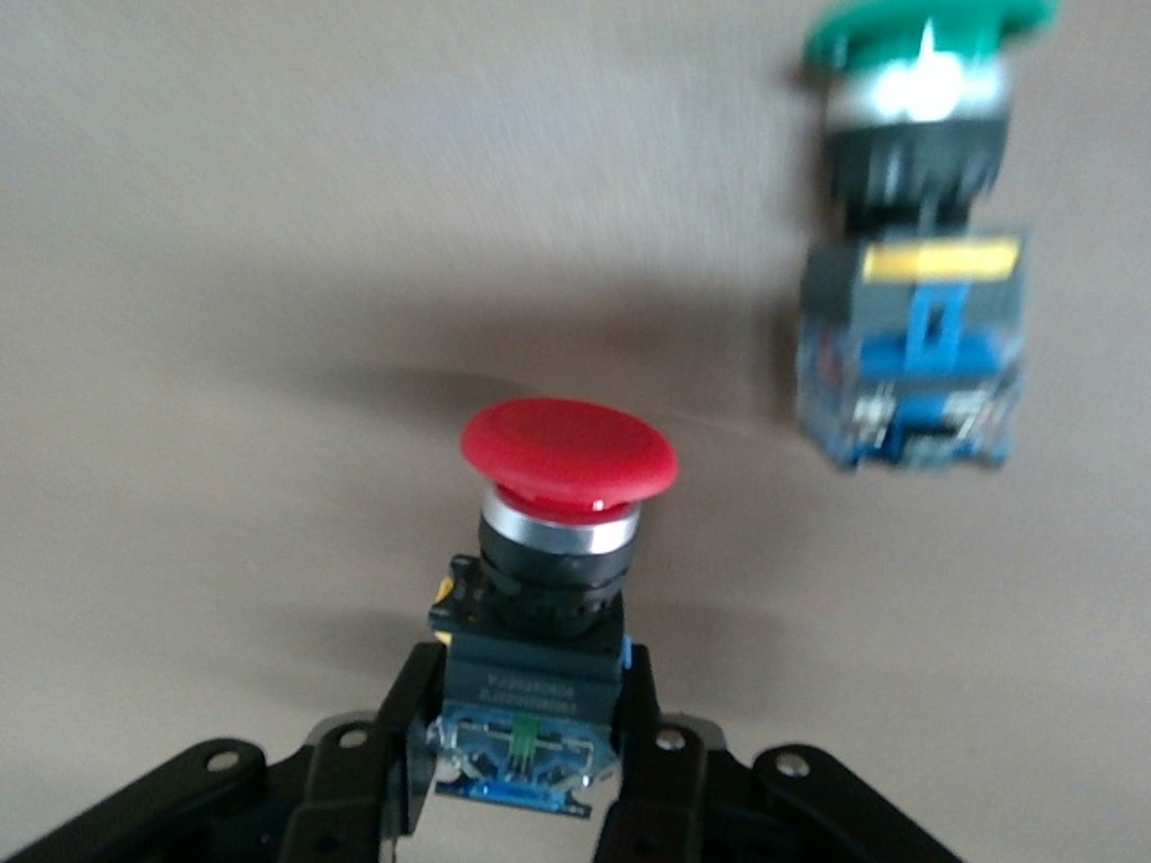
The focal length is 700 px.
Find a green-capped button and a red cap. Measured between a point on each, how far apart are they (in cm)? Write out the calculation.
Green-capped button: pixel (869, 35), depth ≈ 11.2 cm
Red cap: pixel (565, 459), depth ≈ 11.8 cm
Difference across the image ≈ 8.5 cm
Depth difference = 11.8 - 11.2 = 0.6 cm
Straight-line distance = sqrt(difference across the image^2 + depth difference^2) = sqrt(8.5^2 + 0.6^2) = 8.5 cm
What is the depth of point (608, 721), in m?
0.13
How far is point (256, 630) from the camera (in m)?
0.18
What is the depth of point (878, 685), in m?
0.17
